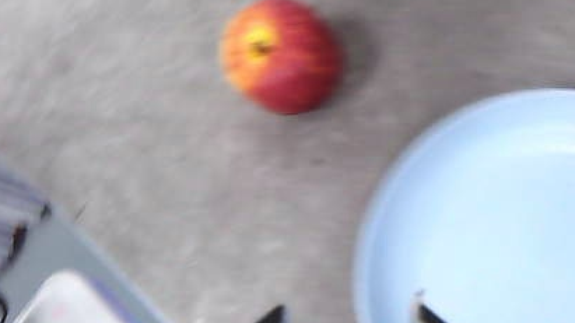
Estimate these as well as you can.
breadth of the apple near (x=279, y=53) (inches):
3.0
